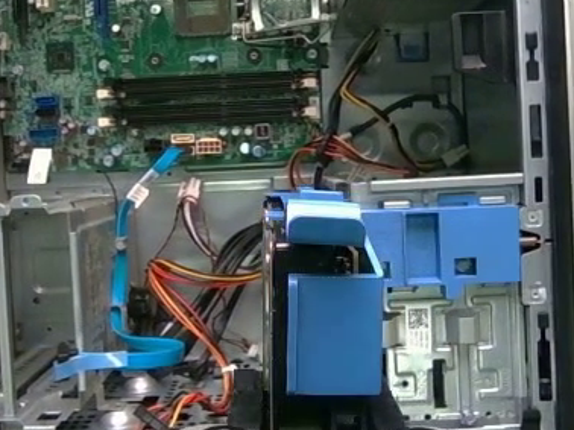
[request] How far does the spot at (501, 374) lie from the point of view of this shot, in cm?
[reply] 31.6 cm
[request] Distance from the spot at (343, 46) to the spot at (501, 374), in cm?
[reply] 25.8 cm
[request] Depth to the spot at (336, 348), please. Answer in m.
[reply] 0.125 m
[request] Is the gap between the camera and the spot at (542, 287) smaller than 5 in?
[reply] No
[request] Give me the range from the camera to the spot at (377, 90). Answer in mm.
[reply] 453 mm
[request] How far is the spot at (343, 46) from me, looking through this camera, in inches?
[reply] 17.8 in
